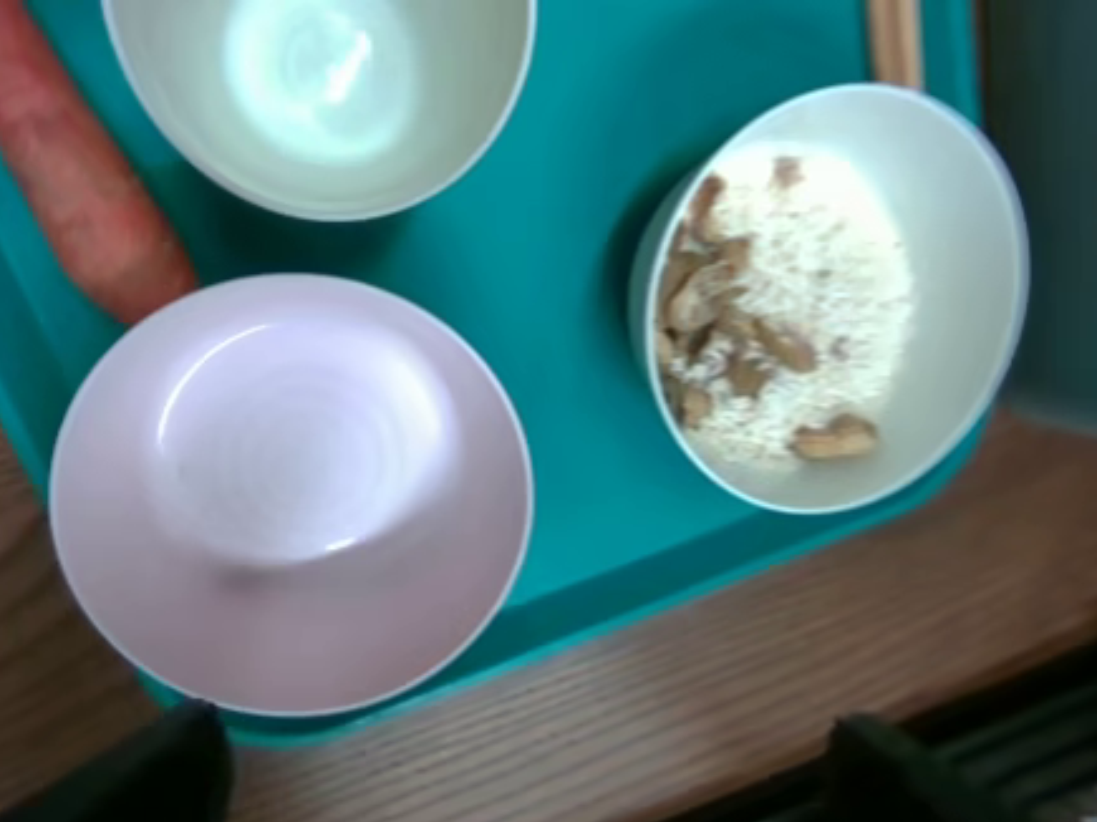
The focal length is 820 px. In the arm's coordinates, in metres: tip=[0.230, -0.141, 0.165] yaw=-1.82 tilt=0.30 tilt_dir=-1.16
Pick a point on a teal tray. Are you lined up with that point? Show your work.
Teal tray: pixel (659, 71)
Spot straight below the gripper: (396, 420)
Offset right in the image ≈ 0.083 m
Offset up in the image ≈ 0.104 m
Image right, in the arm's axes = (cos(yaw), sin(yaw)) = (cos(-1.82), sin(-1.82)) = (-0.247, -0.969)
Image up, in the arm's axes = (-sin(yaw), cos(yaw)) = (0.969, -0.247)
Move = offset right · image right + offset up · image up = 0.083 · (-0.247, -0.969) + 0.104 · (0.969, -0.247) = (0.080, -0.106) m
Goal = tip + move = (0.230, -0.141) + (0.080, -0.106) = (0.310, -0.247) m
Length of the move = √(0.080² + (-0.106)²) = 0.133 m
Lined up (within 0.02 m)? 0.133 ≥ 0.02, so no
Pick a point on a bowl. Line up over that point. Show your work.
Bowl: pixel (293, 475)
Spot straight below the gripper: (396, 420)
Offset right in the image ≈ -0.032 m
Offset up in the image ≈ -0.016 m
Image right, in the arm's axes = (cos(yaw), sin(yaw)) = (cos(-1.82), sin(-1.82)) = (-0.247, -0.969)
Image up, in the arm's axes = (-sin(yaw), cos(yaw)) = (0.969, -0.247)
Move = offset right · image right + offset up · image up = -0.032 · (-0.247, -0.969) + (-0.016) · (0.969, -0.247) = (-0.008, 0.035) m
Goal = tip + move = (0.230, -0.141) + (-0.008, 0.035) = (0.222, -0.106) m
Length of the move = √((-0.008)² + 0.035²) = 0.036 m
Already lined up (within 0.02 m)? 0.036 ≥ 0.02, so no
